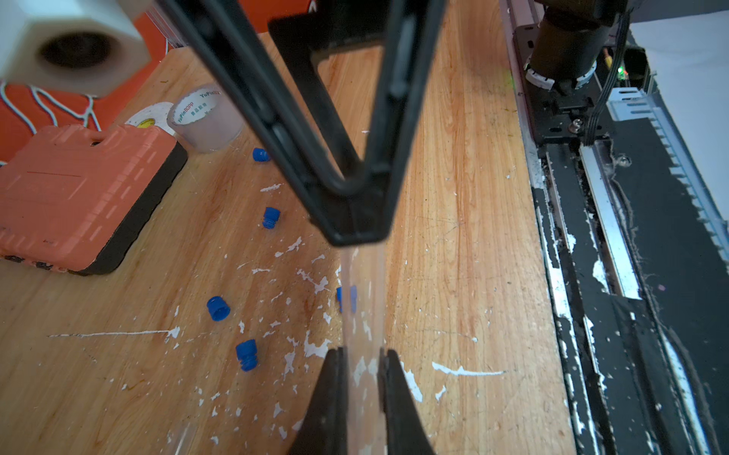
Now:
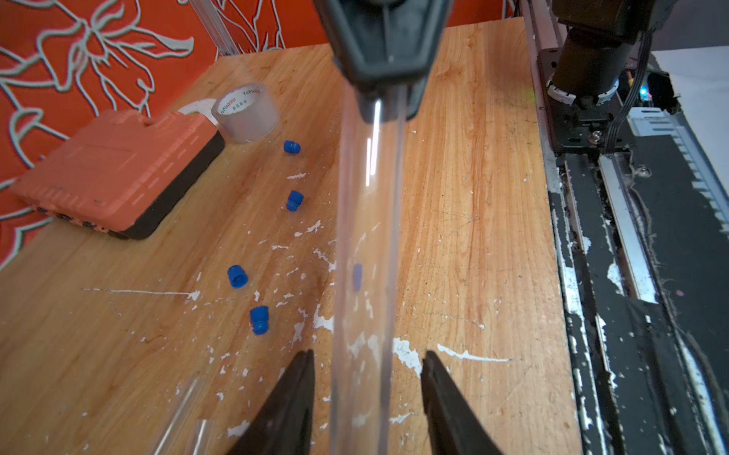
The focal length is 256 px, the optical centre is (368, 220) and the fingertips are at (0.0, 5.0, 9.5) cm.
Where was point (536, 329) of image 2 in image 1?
[528, 337]
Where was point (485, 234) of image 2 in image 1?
[472, 240]
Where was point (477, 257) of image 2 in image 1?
[465, 265]
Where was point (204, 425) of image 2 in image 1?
out of view
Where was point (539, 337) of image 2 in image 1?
[531, 345]
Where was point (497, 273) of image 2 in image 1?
[486, 281]
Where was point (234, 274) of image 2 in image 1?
[215, 307]
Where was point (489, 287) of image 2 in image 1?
[479, 296]
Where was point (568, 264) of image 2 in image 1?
[554, 265]
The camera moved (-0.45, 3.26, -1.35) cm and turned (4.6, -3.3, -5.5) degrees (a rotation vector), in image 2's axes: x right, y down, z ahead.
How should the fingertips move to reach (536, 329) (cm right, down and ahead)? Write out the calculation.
Same point in image 1: (528, 337)
Lens distortion: small
With the camera's turn undone = (528, 337) rotated by (-4.6, 3.3, 5.5) degrees = (543, 385)
Shift in y = 385 - 329 = 56 px
Pixels from centre = 385 - 220 = 165 px
Depth = (focal length * move down - pixels from centre * move ahead) / shift = (256 * 3.26 - 165 * (-1.35)) / 56 = (834.56 - (-222.75)) / 56 = 1057.31 / 56 = 18.9 cm
Right of the camera: about 12.4 cm
Down from the camera: about 7.6 cm
Offset = (right, down, depth) - fingertips = (12.4, 7.6, 18.9) - (0.0, 5.0, 9.5) = (12.4, 2.6, 9.4) cm
Between the fingers? no
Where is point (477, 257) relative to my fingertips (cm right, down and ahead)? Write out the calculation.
Same point in image 1: (465, 265)
Lens distortion: small
With the camera's turn undone = (465, 265) rotated by (-4.6, 3.3, 5.5) degrees = (478, 298)
Shift in y = 298 - 257 = 41 px
Pixels from centre = 298 - 220 = 78 px
Depth = (focal length * move down - pixels from centre * move ahead) / shift = (256 * 3.26 - 78 * (-1.35)) / 41 = (834.56 - (-105.3)) / 41 = 939.86 / 41 = 22.9 cm
Right of the camera = (x - centre x) * depth / focal length = (477 - 368) * 22.9 / 256 = 9.8 cm
Down from the camera = (y - centre y) * depth / focal length = (257 - 220) * 22.9 / 256 = 3.3 cm
Offset = (right, down, depth) - fingertips = (9.8, 3.3, 22.9) - (0.0, 5.0, 9.5) = (9.8, -1.7, 13.4) cm
Between the fingers? no
